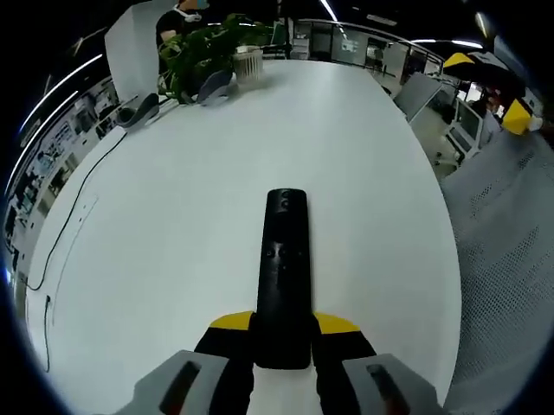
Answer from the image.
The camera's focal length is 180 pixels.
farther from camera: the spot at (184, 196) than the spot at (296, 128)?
No
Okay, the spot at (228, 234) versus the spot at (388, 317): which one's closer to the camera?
The spot at (228, 234) and the spot at (388, 317) differ in depth, and the closer of them is the spot at (388, 317).
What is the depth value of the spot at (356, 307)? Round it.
The spot at (356, 307) has a depth from the camera of 12 cm.
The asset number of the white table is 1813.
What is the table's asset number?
1813
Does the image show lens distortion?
Yes, the view is curved like a fisheye, with dark corners.
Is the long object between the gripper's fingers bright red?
No, the long object between the gripper's fingers is black.
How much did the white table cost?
The photo can't show what the table cost.
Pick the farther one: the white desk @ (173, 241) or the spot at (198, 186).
For the white desk @ (173, 241) versus the spot at (198, 186), the deeper object is the spot at (198, 186).
